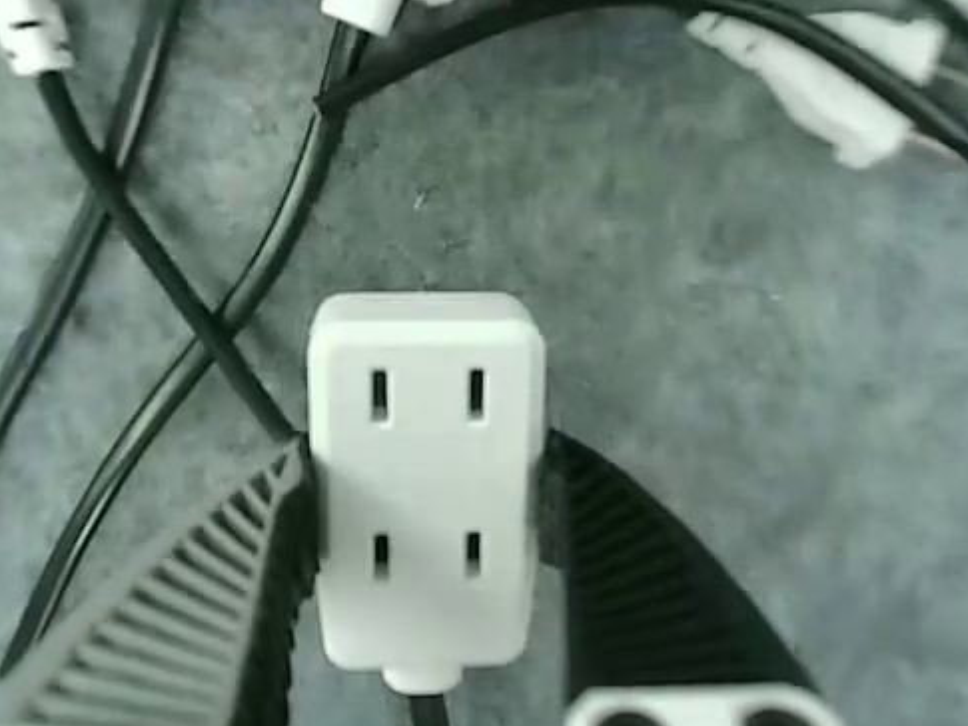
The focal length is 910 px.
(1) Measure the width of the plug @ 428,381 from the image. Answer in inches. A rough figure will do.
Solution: 1 inch
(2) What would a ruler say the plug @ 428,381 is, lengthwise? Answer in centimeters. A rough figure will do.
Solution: 5 centimeters
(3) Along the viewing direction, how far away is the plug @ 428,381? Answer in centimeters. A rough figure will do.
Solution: 11 centimeters
